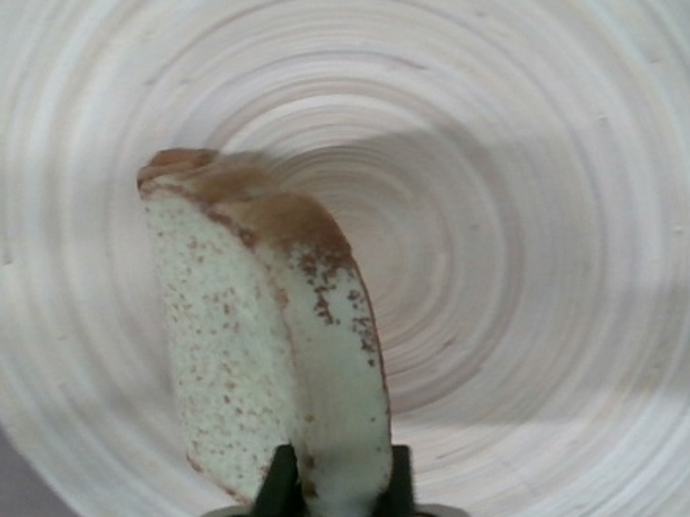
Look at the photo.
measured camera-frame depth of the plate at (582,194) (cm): 19.8
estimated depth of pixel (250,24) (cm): 20.2
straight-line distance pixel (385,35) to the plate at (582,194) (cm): 8.3
